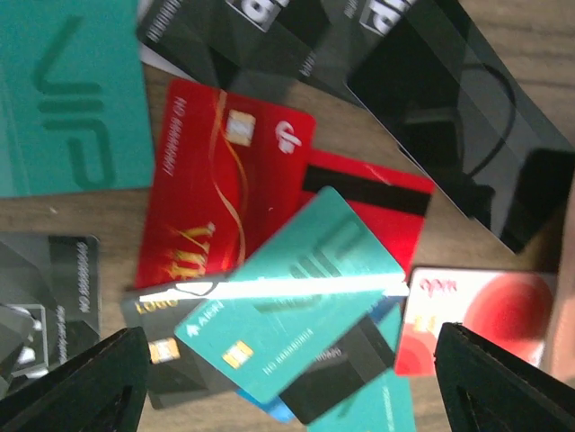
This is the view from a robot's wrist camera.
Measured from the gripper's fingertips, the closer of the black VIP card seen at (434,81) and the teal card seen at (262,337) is the teal card.
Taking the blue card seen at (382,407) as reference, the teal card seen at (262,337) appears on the left side in the photo.
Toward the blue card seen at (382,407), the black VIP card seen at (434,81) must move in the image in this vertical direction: down.
